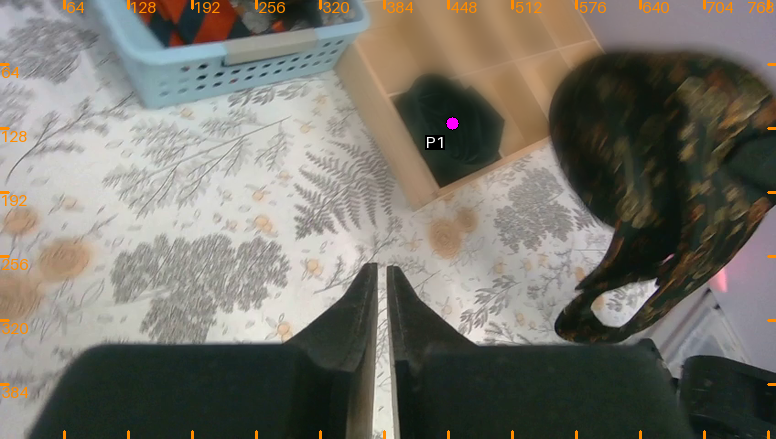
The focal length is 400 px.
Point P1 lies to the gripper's right.
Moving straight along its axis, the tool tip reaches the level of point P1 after twenty-eight centimetres.
